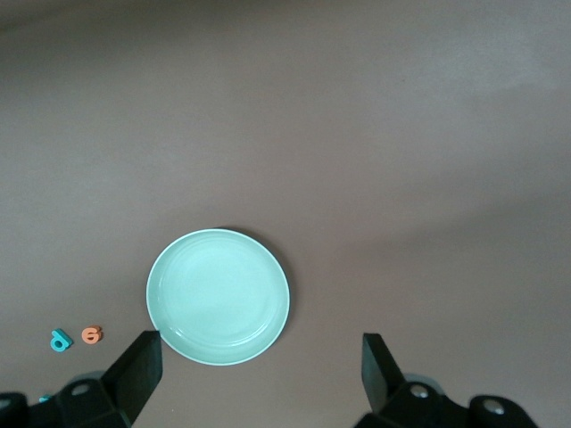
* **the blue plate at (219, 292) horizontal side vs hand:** Left
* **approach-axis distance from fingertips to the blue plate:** 12.9 inches
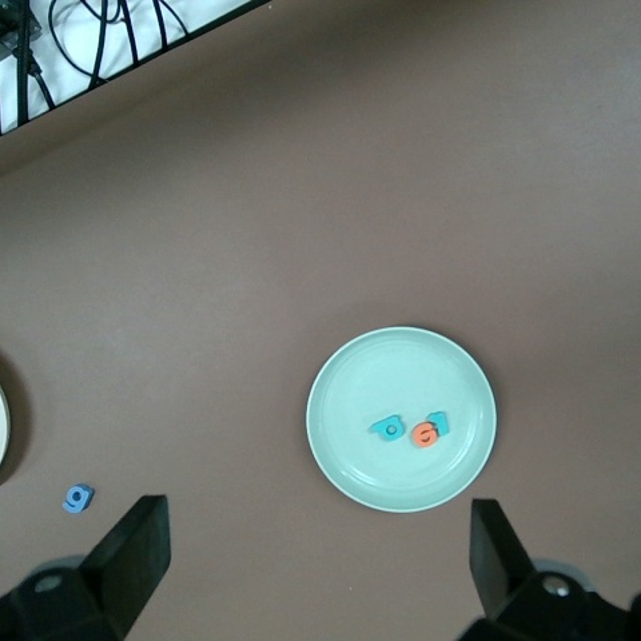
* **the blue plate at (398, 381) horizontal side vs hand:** Right
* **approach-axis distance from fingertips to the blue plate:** 15.5 inches
